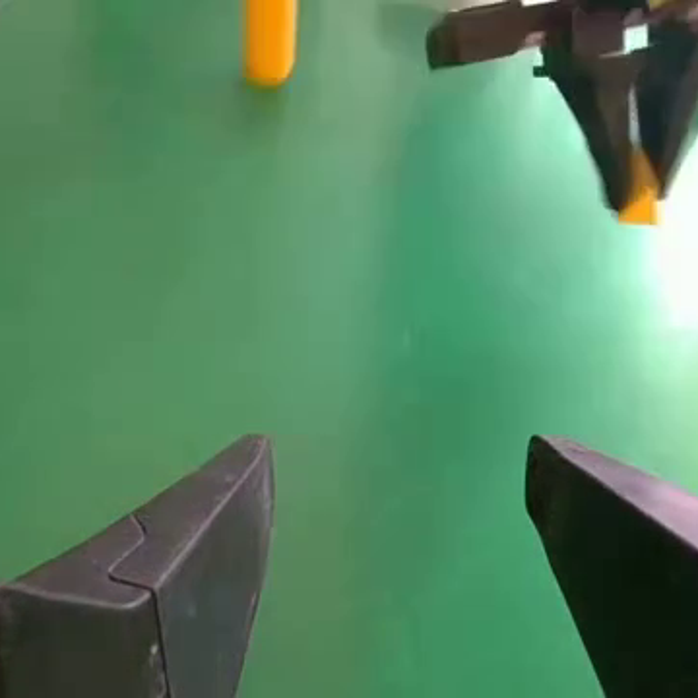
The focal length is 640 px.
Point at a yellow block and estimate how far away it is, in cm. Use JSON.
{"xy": [638, 214], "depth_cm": 31.0}
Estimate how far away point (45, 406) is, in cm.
26.5
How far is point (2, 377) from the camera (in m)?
0.269
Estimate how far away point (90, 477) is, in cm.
25.0
